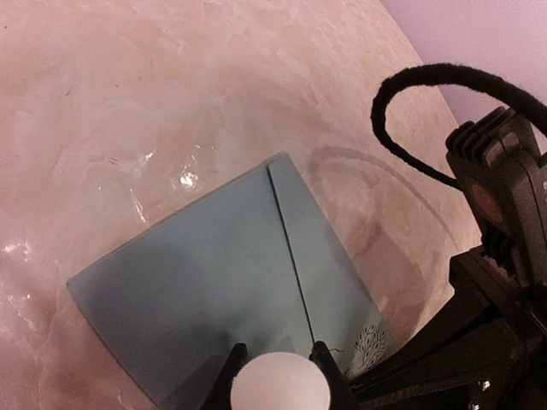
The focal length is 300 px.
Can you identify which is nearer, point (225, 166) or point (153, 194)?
point (153, 194)

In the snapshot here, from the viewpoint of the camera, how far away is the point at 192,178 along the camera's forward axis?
0.370 ft

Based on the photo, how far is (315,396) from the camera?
5.9 cm

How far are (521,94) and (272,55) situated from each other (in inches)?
5.49

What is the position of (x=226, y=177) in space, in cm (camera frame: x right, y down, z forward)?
(-1.9, -1.2, 12.2)

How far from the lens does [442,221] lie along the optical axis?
0.785 ft

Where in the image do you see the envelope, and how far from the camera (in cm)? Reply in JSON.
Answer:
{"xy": [214, 282], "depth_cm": 10.5}

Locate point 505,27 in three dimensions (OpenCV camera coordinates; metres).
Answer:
(0.361, -0.278, 0.315)

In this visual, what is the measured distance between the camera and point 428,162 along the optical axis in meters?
0.257

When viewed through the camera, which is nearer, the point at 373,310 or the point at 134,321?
the point at 134,321

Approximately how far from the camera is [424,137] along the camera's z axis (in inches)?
10.65

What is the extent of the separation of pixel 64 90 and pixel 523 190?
15.1 cm

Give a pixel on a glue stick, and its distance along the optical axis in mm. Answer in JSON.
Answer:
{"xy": [280, 386], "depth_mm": 57}

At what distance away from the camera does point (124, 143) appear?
0.327 ft

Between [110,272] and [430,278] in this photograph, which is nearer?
[110,272]

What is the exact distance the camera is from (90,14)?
10.1cm

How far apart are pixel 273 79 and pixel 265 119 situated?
3.0 cm

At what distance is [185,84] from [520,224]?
13.6 cm

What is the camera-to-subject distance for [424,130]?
276 millimetres
